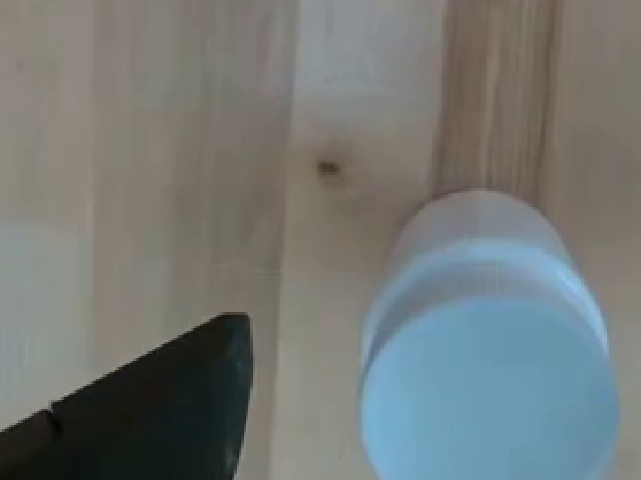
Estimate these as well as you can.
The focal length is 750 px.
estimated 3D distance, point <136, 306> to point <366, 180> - 6.0 cm.
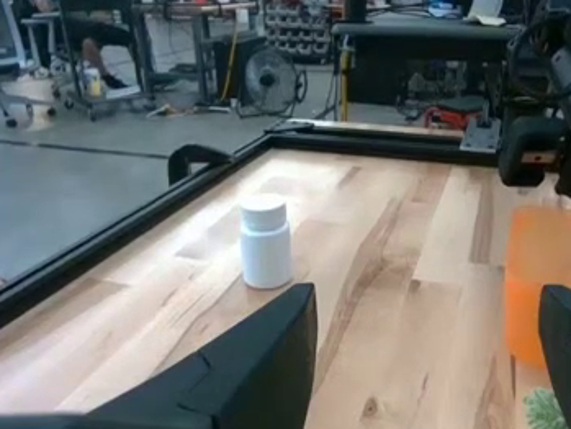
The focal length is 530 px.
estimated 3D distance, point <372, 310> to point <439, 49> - 73.8 cm.
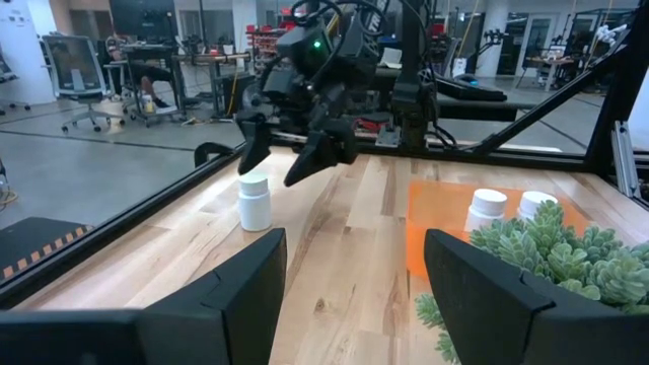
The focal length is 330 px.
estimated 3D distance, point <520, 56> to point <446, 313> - 470.7 cm.
